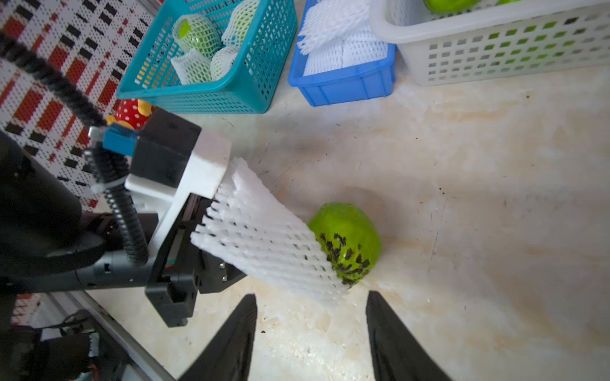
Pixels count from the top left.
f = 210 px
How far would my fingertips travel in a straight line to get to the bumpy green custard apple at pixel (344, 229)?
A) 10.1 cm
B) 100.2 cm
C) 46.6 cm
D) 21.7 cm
A)

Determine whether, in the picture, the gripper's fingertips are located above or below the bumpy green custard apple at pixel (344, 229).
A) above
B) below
B)

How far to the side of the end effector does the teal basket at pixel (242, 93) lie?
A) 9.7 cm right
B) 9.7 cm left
B)

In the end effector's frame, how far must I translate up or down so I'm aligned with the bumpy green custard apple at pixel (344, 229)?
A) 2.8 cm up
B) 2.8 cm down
B)

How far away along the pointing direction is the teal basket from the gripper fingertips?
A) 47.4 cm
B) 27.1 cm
B)

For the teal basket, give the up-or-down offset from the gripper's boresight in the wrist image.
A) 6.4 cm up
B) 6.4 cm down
A)

